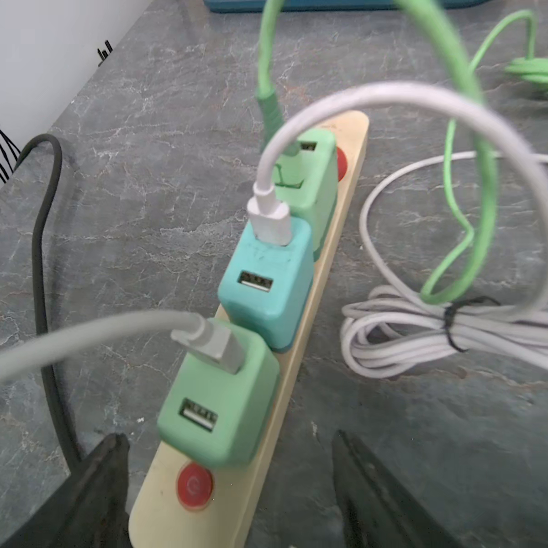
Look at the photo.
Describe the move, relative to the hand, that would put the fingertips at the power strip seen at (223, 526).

Left: 0cm, down: 5cm, forward: 0cm

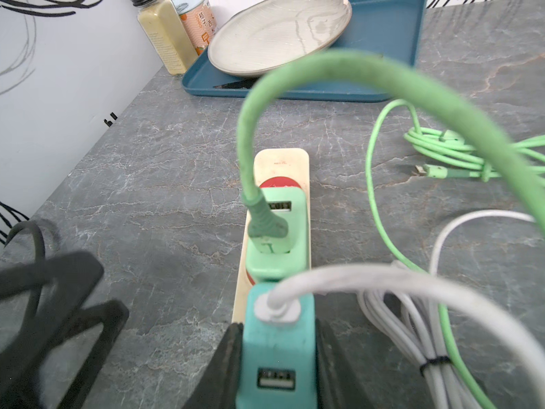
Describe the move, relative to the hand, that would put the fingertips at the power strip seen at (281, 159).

Right: 0cm, up: 4cm, forward: 12cm

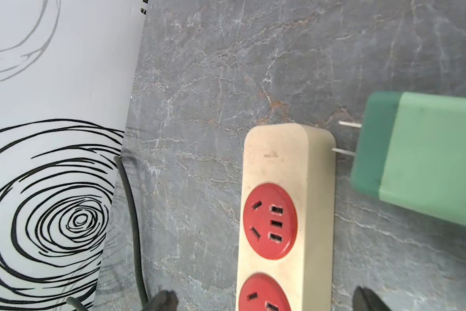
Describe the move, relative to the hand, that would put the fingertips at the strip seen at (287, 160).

Right: 1cm, up: 2cm, forward: 6cm

